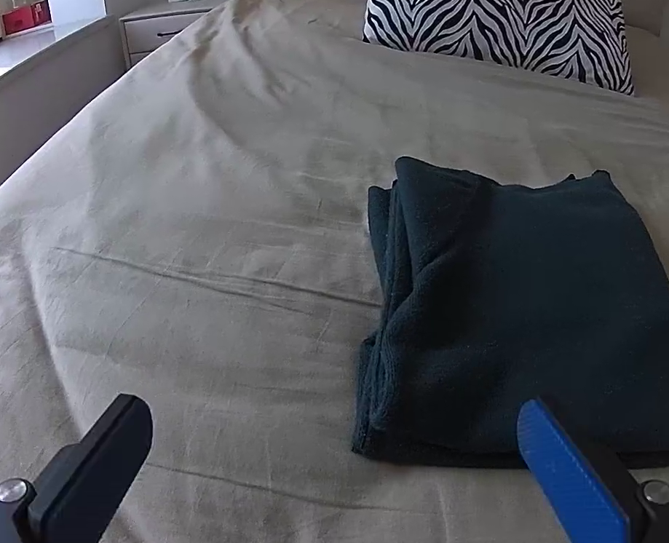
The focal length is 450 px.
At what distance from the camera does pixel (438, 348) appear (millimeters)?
245mm.
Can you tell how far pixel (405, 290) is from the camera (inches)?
10.8in.
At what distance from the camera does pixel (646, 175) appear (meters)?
0.444m.
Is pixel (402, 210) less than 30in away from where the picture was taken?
Yep.
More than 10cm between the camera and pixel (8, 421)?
Yep.
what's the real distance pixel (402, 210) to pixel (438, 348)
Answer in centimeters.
11.8cm.
